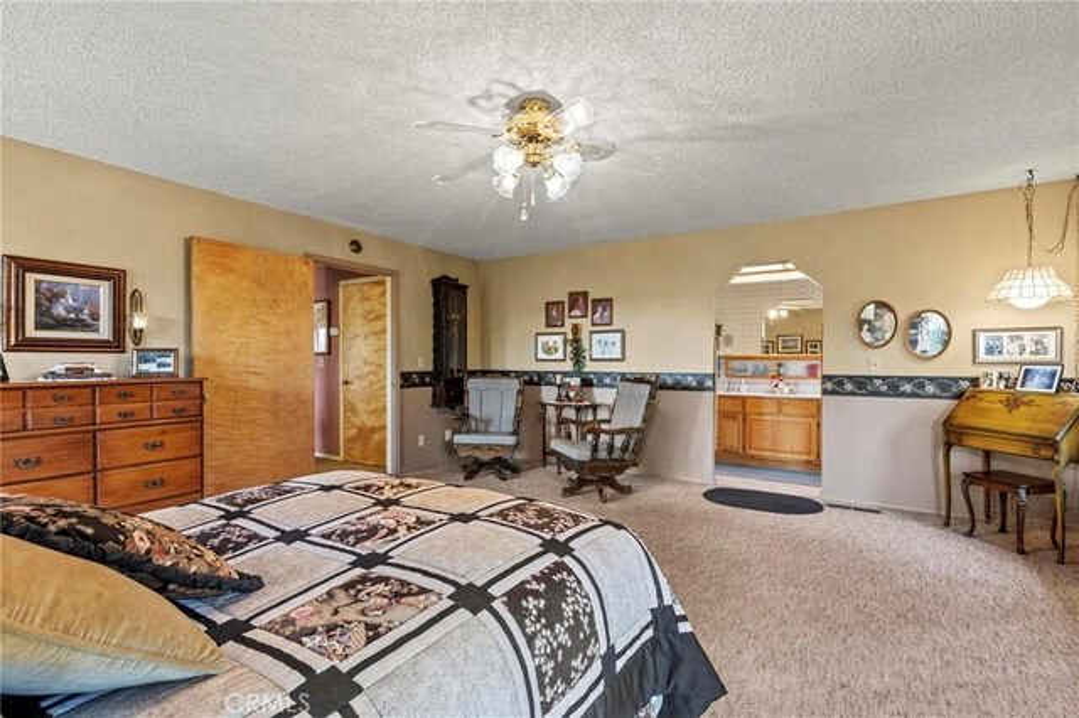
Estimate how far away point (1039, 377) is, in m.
3.477
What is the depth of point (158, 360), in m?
3.348
